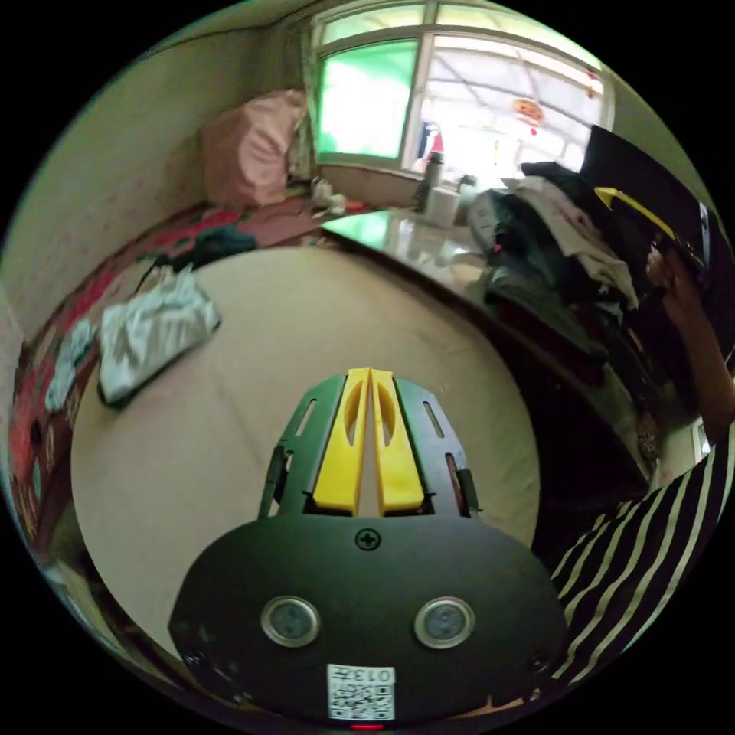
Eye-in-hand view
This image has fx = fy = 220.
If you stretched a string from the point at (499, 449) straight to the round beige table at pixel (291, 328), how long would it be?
Approx. 0.540m

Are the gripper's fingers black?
No, the fingers are yellow.

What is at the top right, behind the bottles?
A window

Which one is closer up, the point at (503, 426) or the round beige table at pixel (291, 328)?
The point at (503, 426)

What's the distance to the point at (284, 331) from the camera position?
Approx. 0.479m

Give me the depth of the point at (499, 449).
Approx. 0.385m

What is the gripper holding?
Nothing

